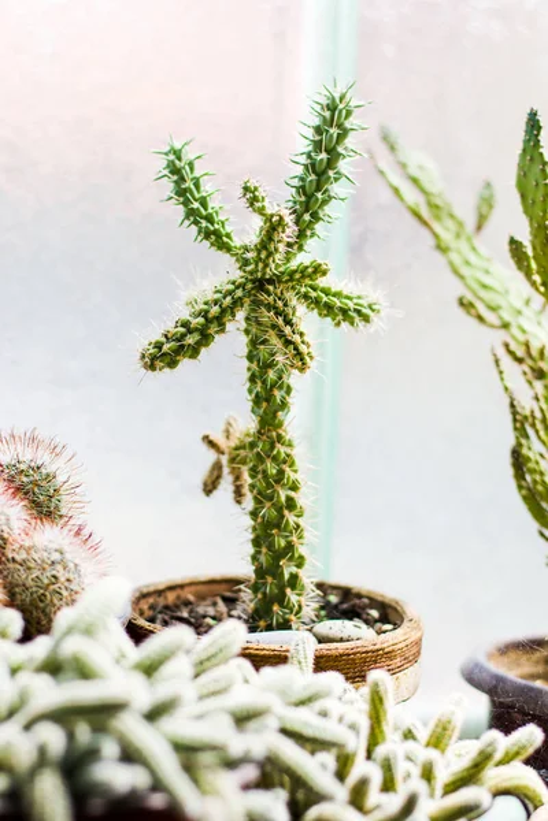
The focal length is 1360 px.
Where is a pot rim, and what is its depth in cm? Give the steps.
Position in the image: (325, 647)
Endpoints: (133, 593), (421, 628)
Size in the image = sqrt((421 - 133)^2 + (628 - 593)^2) = 290 px
Real size: about 14.9 cm
Distance = focal length * real size / size in the image = 1360 * 14.9 / 290 = 69.9 cm
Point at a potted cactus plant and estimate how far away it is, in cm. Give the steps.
Position in the image: (267, 428)
Endpoints: (284, 658), (317, 100)
Size in the image = sqrt((317 - 284)^2 + (658 - 100)^2) = 559 px
Real size: about 29.2 cm
Distance = focal length * real size / size in the image = 1360 * 29.2 / 559 = 71.0 cm
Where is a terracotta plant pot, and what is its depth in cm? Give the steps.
Position in the image: (325, 656)
Endpoints: (133, 598), (418, 658)
Size in the image = sqrt((418 - 133)^2 + (658 - 598)^2) = 291 px
Real size: about 14.6 cm
Distance = focal length * real size / size in the image = 1360 * 14.6 / 291 = 68.2 cm
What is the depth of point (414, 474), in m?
0.907
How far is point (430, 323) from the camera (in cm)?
89.8
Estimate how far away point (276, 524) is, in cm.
72.2
